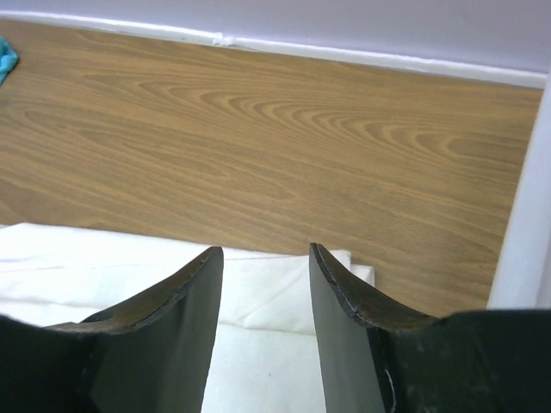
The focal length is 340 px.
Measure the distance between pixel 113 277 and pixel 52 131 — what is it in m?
0.226

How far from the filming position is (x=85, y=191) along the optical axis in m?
0.348

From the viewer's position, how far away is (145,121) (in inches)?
14.13

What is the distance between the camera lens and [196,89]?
35.4 centimetres

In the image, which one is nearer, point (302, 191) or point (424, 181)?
point (424, 181)

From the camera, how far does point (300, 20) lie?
12.43 inches

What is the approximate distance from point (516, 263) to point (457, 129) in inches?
4.17

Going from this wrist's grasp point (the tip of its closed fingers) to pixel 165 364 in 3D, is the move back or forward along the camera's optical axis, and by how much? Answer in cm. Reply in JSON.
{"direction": "back", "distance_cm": 7.5}

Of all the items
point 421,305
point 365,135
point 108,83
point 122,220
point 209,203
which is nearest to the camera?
point 421,305

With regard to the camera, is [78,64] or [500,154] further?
[78,64]

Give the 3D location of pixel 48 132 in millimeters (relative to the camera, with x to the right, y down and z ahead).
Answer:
(-274, -92, 403)

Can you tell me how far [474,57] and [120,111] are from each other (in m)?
0.351

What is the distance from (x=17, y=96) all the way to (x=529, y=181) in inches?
22.83

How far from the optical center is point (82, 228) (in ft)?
1.083

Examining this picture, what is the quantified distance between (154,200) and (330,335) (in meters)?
0.261

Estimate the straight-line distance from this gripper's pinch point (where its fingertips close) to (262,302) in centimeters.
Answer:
11.0

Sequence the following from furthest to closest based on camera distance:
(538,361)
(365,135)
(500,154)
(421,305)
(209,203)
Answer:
(209,203) → (365,135) → (500,154) → (421,305) → (538,361)

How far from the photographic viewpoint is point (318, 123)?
11.61 inches

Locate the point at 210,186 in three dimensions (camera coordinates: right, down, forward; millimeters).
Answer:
(-60, -20, 304)

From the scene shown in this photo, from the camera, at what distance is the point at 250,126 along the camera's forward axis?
316 mm

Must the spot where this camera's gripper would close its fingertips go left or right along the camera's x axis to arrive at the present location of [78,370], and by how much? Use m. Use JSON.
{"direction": "left", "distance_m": 0.024}

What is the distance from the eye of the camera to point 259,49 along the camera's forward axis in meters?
0.350

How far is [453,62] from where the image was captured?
0.919 ft

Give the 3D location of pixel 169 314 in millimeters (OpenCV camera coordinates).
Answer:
(-25, 24, 77)

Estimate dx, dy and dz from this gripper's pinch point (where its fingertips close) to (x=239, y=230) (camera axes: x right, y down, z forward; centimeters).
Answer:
(-2.6, -0.2, 13.0)

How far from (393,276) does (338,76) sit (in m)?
0.184

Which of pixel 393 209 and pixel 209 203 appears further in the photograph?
pixel 209 203
